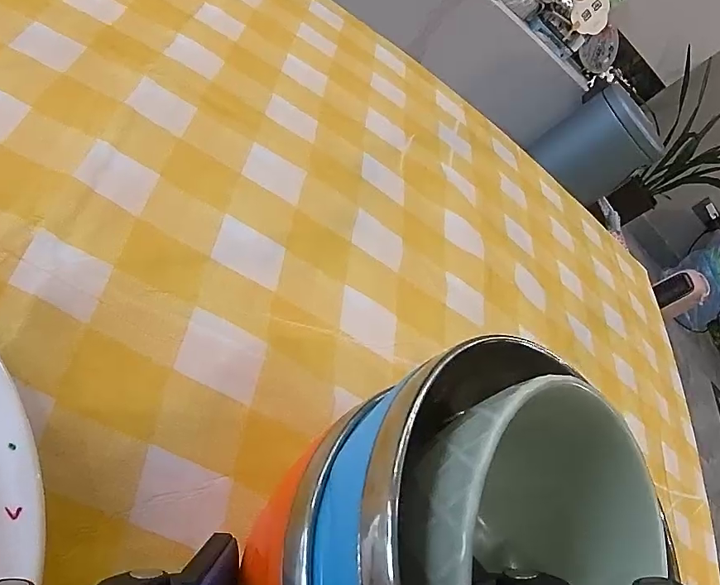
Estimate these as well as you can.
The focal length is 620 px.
Q1. What's the difference between how far pixel 517,295 is and how far pixel 88,385 is from the camera (inches)? Answer in a sentence.
A1. Measured from the camera, pixel 517,295 sits behind pixel 88,385 by 8 inches.

Q2. Using depth, how far is pixel 716,508 from pixel 226,416 (inches)? Answer in a sentence.
A2. The real-world distance between pixel 716,508 and pixel 226,416 is approximately 75 inches.

Q3. Please report the distance between the lens and pixel 0,304. Use inches. Answer in a sentence.
A3. Seen from the camera, pixel 0,304 lies at a depth of 6 inches.

